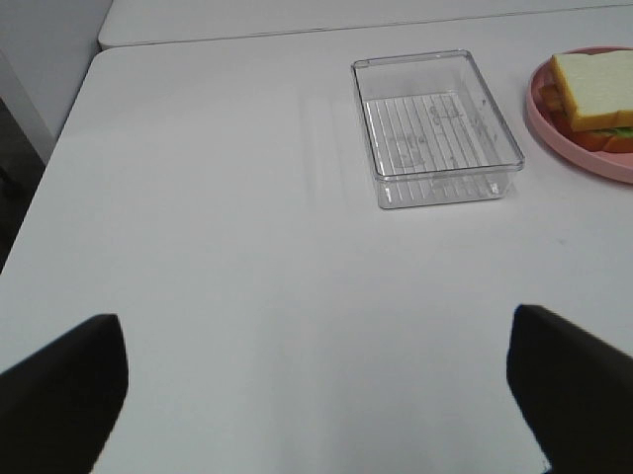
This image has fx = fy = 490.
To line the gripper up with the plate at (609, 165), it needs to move 28.1 cm right.
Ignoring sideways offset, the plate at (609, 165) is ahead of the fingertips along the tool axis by 34.2 cm.
